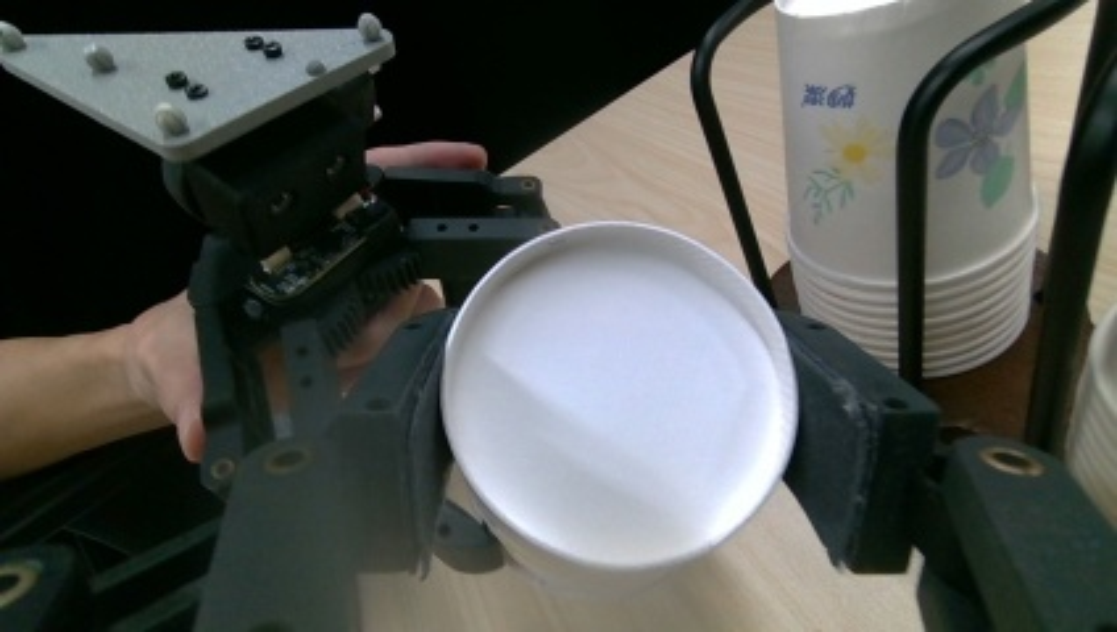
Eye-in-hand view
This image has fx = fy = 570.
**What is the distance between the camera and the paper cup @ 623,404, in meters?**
0.082 m.

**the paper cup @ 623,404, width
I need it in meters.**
0.050 m.

